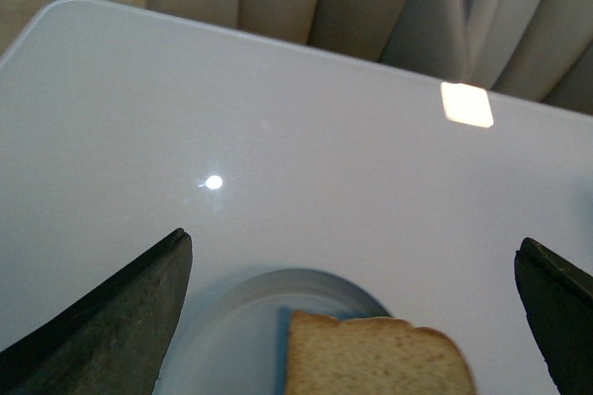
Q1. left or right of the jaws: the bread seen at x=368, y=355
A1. right

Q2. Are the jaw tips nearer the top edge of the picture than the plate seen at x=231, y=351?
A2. yes

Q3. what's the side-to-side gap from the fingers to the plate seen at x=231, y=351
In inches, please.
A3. 2.8 in left

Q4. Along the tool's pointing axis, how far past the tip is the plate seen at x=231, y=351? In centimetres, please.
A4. approx. 11.0 cm

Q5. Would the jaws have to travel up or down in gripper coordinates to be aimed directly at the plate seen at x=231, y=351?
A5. down

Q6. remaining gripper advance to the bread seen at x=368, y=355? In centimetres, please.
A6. approx. 10.5 cm

